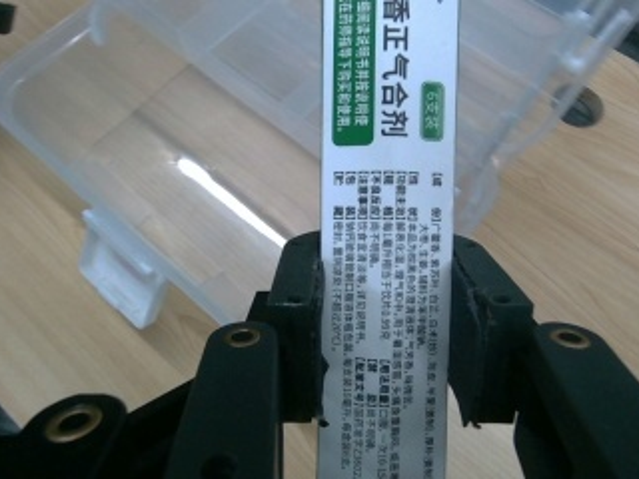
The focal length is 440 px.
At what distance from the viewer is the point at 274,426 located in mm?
54

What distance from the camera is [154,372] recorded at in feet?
1.096

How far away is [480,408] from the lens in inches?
3.01

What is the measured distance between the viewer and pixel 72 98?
0.427m

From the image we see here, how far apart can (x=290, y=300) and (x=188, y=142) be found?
36.0 centimetres

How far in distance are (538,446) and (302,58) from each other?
42.6cm

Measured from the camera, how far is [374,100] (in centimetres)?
9.0

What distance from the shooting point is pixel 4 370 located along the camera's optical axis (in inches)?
13.37

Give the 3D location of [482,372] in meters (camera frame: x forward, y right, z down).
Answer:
(0.075, 0.029, 0.023)

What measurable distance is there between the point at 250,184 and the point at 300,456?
222 mm

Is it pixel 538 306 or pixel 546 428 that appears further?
pixel 538 306

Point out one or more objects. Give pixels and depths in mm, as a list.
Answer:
- box [166, 150]: 402 mm
- carton [388, 180]: 91 mm

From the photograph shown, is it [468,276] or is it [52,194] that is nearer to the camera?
[468,276]

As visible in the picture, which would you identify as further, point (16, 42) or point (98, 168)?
point (16, 42)

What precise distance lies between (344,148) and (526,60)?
0.420 m

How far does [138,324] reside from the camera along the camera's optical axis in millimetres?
290

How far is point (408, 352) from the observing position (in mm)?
91

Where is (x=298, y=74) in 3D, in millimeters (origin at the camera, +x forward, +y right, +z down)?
(426, -20, -161)
